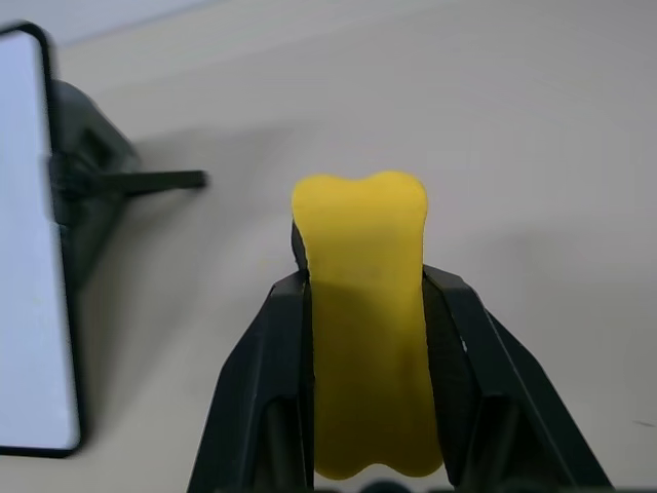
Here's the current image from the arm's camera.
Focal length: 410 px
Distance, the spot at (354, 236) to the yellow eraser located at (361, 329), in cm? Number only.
2.0

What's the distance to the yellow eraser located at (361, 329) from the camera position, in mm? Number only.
86

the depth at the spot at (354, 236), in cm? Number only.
8.8

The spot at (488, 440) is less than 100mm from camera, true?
yes

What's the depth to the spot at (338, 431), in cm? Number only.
8.3

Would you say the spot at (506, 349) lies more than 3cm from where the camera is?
yes

